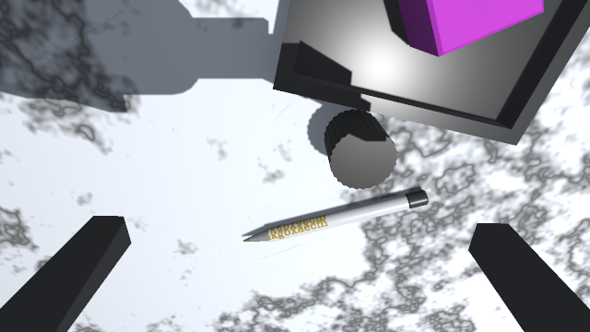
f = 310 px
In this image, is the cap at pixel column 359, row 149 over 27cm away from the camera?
no

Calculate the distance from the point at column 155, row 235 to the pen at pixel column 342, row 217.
12.5cm

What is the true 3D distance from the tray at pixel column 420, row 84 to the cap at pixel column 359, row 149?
5.1cm

